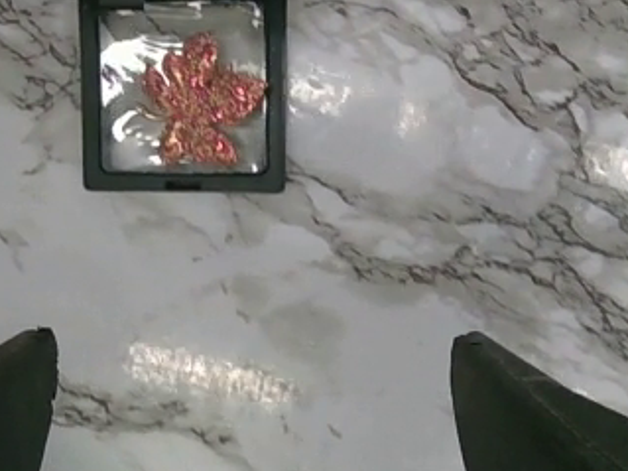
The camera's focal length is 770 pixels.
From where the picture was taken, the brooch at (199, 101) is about 25.9 cm away.
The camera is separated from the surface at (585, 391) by 27.3 cm.
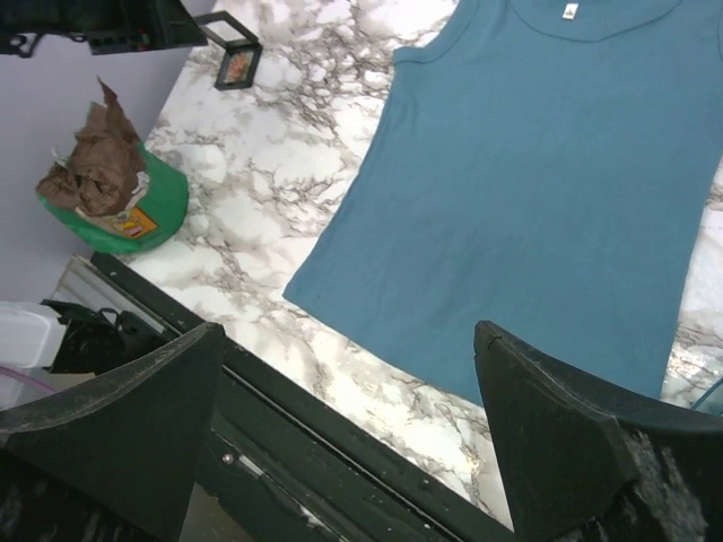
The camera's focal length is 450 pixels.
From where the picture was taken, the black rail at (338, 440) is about 45.4 cm away.
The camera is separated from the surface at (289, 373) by 49.8 cm.
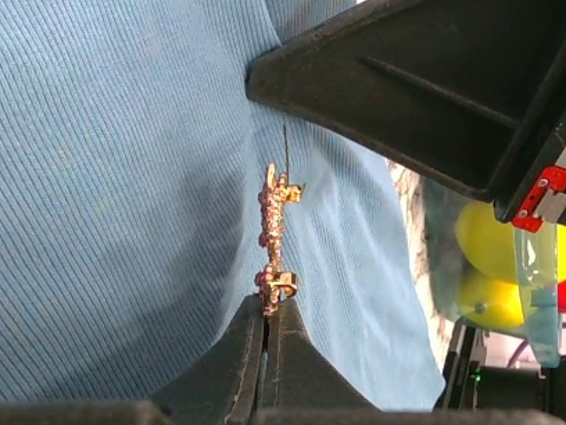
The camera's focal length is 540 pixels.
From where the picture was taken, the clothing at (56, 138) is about 10.8 cm away.
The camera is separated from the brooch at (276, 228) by 12.9 cm.
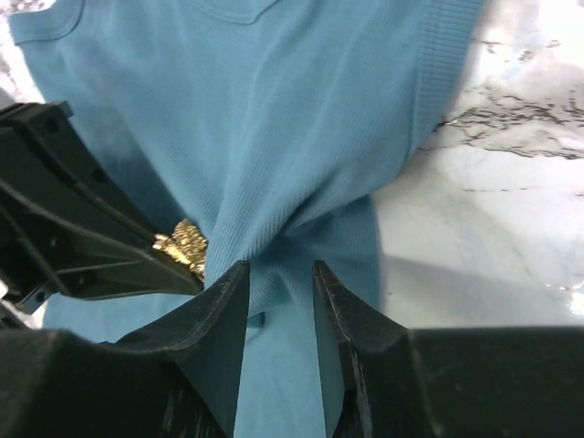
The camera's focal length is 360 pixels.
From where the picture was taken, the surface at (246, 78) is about 17.8 cm away.
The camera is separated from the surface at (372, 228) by 16.4 cm.
